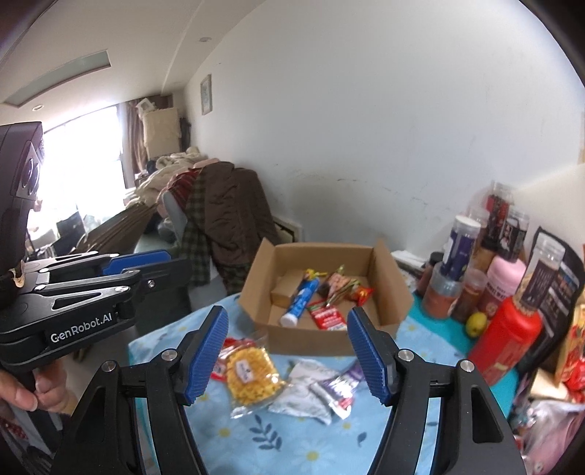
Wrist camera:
1. quick q: the spot at pixel column 166, row 343 under 50 centimetres from the cam? Yes or no?
Yes.
2. Estimate the camera's range to the spot at pixel column 117, row 155. [centimeters]
Around 250.6 centimetres.
3. How far is the spot at pixel column 408, row 208 to the spot at pixel column 166, row 343 in centimeters?
70.2 centimetres
4. Tell me how far it is between the spot at pixel column 117, row 155 and the spot at pixel column 281, row 94. [centimeters]
approx 316.6 centimetres
5. I'm wondering how far the spot at pixel column 299, row 262 is from the spot at pixel column 289, row 302. [centimeters]
Somewhere around 12.0 centimetres.
6. Which is further into the scene, the spot at pixel column 383, row 245 or the spot at pixel column 299, row 262?
The spot at pixel column 299, row 262, by depth.
